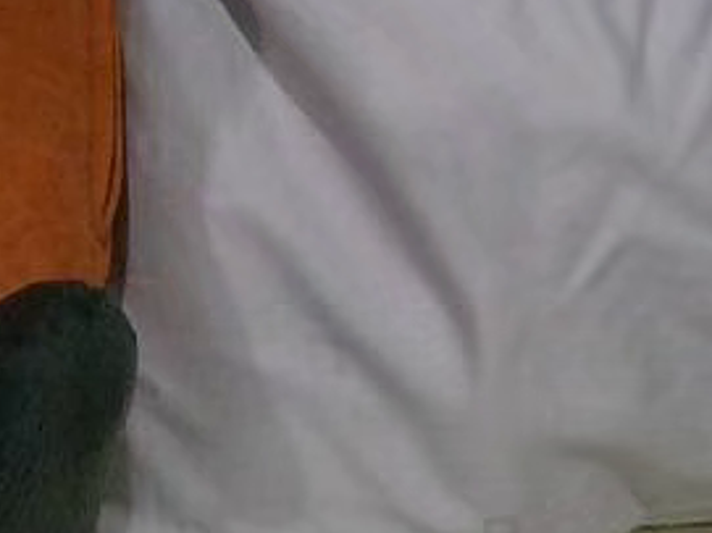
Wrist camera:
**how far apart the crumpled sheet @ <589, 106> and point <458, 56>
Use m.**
0.03 meters

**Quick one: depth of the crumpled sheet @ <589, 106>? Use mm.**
260 millimeters

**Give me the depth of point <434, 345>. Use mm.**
275 millimeters

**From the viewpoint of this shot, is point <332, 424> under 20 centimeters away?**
Nope

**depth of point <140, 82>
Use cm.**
28 centimeters

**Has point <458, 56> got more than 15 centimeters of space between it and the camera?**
Yep

